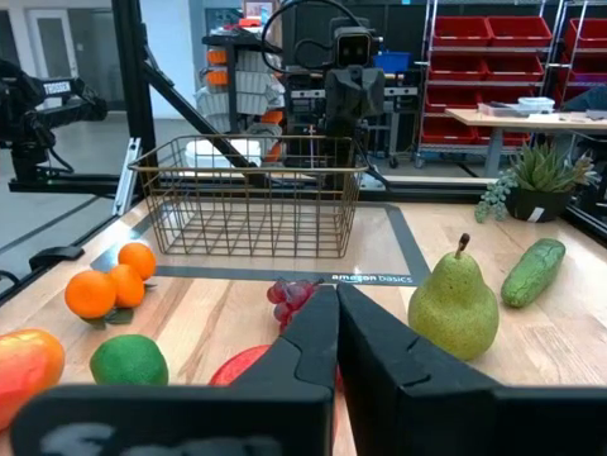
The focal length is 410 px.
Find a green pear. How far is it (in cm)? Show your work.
Position in the image: (453, 316)
Edges: (431, 275), (497, 328)
Span in the image = sqrt((497 - 431)^2 + (328 - 275)^2) = 85 px
Actual span: about 6.7 cm
Depth = focal length * actual span / span in the image = 410 * 6.7 / 85 = 32.3 cm
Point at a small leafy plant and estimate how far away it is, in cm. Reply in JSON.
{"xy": [543, 171], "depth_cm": 60.4}
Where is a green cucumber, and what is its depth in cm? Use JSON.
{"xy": [533, 274], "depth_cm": 42.8}
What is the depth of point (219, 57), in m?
2.561
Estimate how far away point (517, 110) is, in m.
2.532
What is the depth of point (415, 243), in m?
0.567
